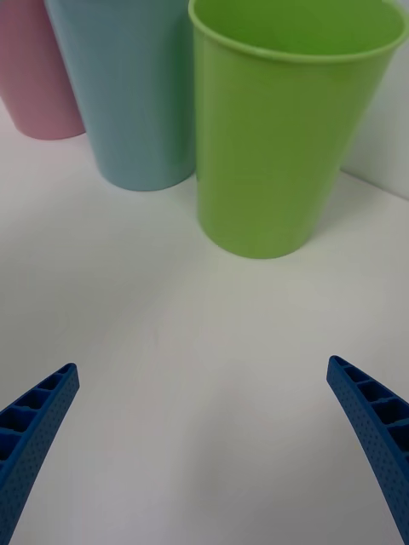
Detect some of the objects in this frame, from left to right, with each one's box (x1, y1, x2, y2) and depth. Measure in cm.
- pink plastic cup: [0, 0, 84, 140]; 44.1 cm
- blue plastic cup: [46, 0, 194, 191]; 31.4 cm
- green plastic cup: [189, 0, 409, 258]; 22.2 cm

